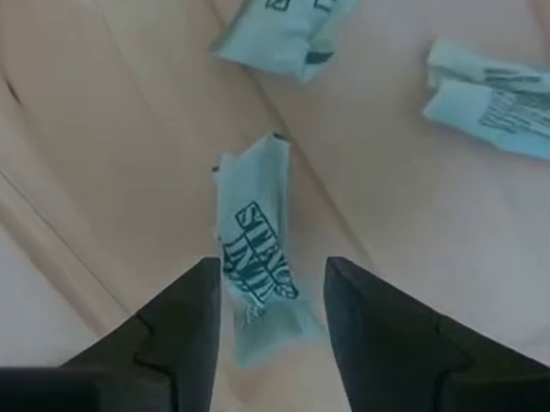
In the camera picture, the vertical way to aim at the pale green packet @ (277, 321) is down.
